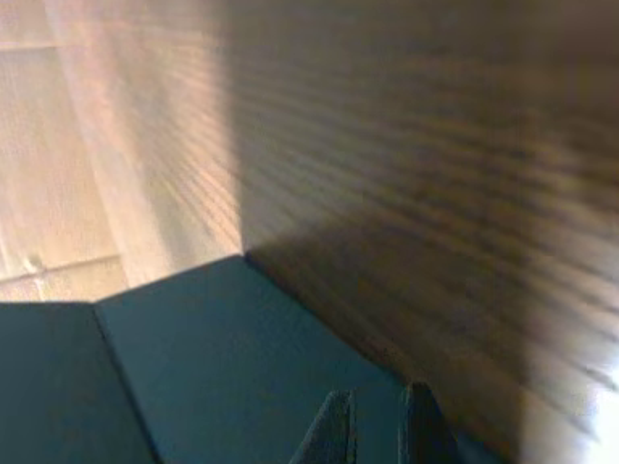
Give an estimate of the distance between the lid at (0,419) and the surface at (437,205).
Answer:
About 164 millimetres, straight-line.
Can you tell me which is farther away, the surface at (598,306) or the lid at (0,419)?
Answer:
The lid at (0,419), it's more distant.
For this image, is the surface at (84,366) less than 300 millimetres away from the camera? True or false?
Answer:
true
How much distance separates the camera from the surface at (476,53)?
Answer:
I'd say 109 millimetres.
